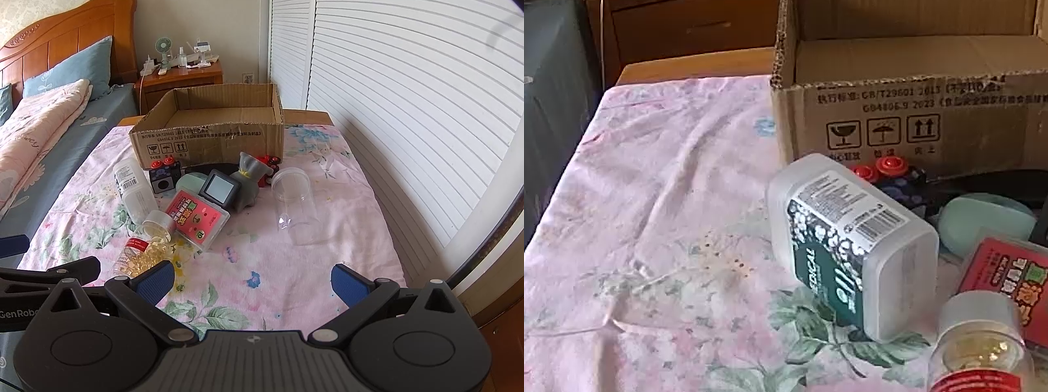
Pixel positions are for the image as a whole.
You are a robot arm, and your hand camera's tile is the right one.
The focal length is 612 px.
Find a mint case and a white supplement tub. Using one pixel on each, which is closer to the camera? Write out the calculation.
Mint case: pixel (985, 222), depth ≈ 33.7 cm
White supplement tub: pixel (850, 246), depth ≈ 26.9 cm
Depths: 26.9 < 33.7
Closer to the camera: white supplement tub
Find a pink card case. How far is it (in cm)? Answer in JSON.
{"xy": [1047, 304], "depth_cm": 29.2}
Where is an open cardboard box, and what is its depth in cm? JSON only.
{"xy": [965, 115], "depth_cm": 36.3}
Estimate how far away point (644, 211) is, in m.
0.39
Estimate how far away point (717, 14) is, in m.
1.16
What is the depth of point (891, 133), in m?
0.37
